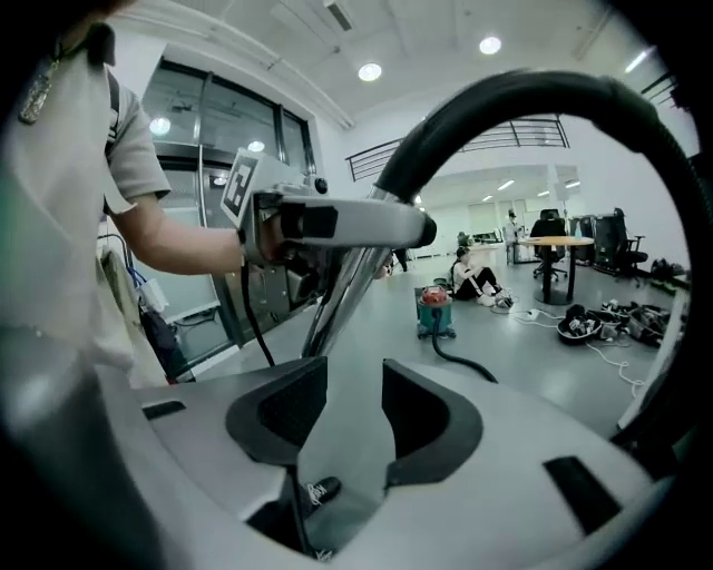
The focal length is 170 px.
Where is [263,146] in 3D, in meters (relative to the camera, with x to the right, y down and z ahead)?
(-1.690, -2.559, 2.534)

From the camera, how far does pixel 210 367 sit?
151.0 centimetres

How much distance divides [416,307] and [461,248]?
3.466 ft

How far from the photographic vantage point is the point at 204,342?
1603mm

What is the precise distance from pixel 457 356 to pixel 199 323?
2.697 meters

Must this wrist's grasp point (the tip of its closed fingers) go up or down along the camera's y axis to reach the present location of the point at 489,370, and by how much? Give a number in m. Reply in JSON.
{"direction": "down", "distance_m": 0.599}

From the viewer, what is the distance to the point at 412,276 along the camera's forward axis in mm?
4370

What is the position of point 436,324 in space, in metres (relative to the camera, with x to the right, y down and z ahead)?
(0.747, 0.403, 1.362)

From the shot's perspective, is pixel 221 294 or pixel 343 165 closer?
pixel 221 294

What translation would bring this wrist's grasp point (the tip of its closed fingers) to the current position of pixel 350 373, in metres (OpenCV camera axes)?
(0.001, 0.740, 1.192)

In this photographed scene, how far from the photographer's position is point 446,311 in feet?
4.738

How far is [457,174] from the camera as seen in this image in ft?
10.867

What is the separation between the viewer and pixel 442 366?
1.121 meters

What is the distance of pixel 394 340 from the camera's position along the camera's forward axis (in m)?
1.653

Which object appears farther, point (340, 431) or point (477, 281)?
point (477, 281)

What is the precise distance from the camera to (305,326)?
7.980ft

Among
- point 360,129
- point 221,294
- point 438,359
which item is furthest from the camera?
point 360,129

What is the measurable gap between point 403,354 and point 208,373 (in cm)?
211.0

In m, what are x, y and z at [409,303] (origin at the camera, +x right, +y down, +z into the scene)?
(0.921, 0.389, 2.566)

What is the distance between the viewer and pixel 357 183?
4481mm

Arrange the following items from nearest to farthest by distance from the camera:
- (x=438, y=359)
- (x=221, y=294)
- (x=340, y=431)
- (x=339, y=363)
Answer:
(x=340, y=431), (x=438, y=359), (x=339, y=363), (x=221, y=294)

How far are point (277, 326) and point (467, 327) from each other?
2.633 m

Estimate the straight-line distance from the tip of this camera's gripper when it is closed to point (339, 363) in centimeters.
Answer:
153.7

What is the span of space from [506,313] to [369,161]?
482.1cm

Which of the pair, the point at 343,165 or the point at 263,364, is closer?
the point at 263,364

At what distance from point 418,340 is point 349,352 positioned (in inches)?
27.53

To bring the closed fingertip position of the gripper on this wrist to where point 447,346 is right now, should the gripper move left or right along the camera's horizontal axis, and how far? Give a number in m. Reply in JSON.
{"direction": "right", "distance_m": 0.858}
